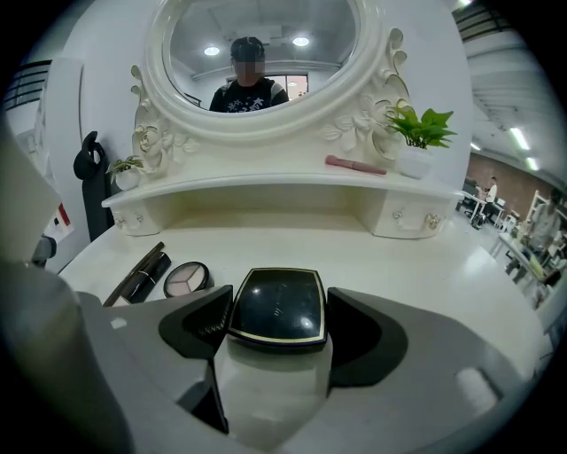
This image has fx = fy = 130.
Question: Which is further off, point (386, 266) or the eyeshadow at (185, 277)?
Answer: point (386, 266)

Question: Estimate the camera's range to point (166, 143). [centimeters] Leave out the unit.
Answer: 21.6

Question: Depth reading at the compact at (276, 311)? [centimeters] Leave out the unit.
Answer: 9.1

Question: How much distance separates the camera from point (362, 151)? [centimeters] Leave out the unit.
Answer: 21.1

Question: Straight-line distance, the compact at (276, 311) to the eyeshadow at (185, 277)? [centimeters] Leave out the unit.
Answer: 9.4

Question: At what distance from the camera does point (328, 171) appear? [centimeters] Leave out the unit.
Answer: 15.0

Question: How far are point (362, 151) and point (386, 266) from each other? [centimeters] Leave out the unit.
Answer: 20.5

